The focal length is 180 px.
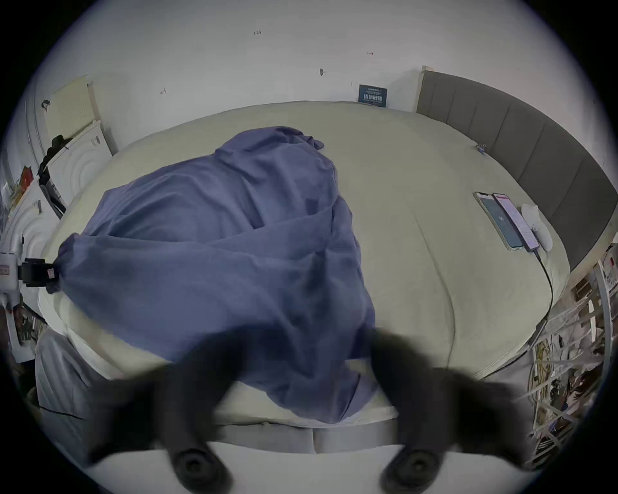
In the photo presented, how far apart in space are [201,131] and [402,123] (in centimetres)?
75.6

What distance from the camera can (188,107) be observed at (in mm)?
750

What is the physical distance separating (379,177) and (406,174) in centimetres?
6.2

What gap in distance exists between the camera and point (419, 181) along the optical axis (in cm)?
27.1

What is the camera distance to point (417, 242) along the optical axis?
7.70 inches

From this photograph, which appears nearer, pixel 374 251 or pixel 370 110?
pixel 374 251

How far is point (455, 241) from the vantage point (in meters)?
0.20

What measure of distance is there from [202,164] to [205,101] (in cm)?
92.3

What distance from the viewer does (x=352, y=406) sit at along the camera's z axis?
0.12 metres

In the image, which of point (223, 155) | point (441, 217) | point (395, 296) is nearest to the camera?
point (395, 296)

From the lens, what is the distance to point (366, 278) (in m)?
0.17

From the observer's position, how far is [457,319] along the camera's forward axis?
0.14 meters

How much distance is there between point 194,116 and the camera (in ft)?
2.65

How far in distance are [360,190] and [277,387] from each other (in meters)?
0.26

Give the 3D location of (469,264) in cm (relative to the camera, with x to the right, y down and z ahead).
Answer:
(20.4, 2.2, 17.4)

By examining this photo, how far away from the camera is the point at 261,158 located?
0.29 meters

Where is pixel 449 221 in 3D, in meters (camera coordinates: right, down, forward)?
(0.205, -0.038, 0.215)

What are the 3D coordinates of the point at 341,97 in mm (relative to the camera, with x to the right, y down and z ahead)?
(191, -882, 828)

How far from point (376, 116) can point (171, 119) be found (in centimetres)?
123.5

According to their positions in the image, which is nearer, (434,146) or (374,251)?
(374,251)

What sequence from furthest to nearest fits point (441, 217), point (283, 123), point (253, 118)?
point (253, 118)
point (283, 123)
point (441, 217)

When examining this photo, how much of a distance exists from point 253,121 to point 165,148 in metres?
0.34

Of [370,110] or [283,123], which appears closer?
[283,123]
